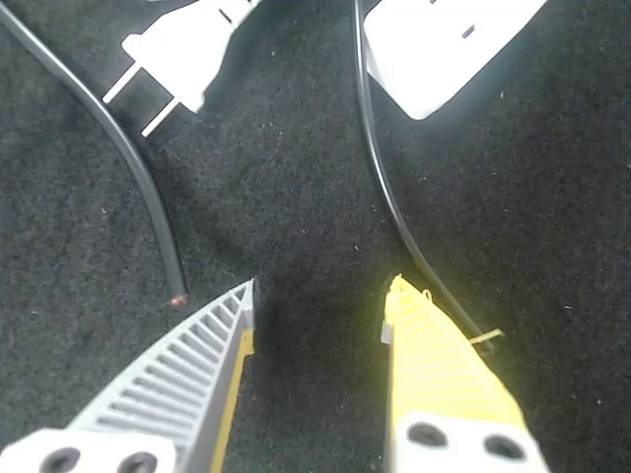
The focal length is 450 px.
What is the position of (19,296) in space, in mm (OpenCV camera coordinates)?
(-82, 19, 129)

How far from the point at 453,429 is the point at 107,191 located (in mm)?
107

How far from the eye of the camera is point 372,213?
13.1 centimetres

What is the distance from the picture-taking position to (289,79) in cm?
12.9

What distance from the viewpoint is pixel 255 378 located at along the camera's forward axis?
0.131m

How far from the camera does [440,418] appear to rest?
76 mm

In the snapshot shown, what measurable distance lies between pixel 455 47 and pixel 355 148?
0.124 ft

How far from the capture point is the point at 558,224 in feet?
0.439

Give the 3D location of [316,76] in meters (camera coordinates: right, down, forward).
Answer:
(0.004, -0.044, 0.130)

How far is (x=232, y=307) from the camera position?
4.48 inches

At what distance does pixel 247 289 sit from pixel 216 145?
4.3 cm

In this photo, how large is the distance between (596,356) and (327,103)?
4.32 inches

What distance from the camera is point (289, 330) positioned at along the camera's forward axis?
0.430 feet

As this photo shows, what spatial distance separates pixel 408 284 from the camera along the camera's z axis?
12.4 centimetres

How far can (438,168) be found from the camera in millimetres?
132

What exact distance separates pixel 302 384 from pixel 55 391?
7.1 centimetres

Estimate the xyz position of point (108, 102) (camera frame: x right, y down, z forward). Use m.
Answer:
(-0.056, -0.036, 0.129)

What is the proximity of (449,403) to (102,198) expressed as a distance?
0.342 feet
